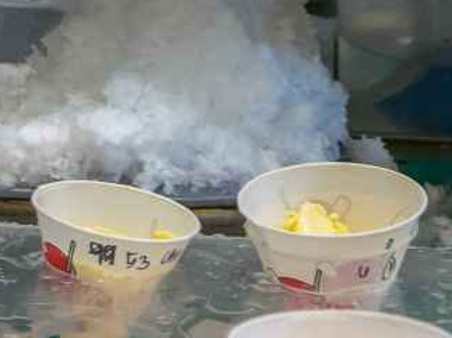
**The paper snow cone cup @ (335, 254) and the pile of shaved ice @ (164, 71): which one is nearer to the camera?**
The paper snow cone cup.

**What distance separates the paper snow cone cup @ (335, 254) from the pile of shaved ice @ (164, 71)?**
About 0.24 m.

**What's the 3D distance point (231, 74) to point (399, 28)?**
About 0.37 m.

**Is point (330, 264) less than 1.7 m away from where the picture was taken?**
Yes.

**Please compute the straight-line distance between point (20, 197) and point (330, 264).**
About 0.24 m.

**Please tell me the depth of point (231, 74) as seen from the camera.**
About 1.45 m.

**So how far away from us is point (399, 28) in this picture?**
About 1.80 m.

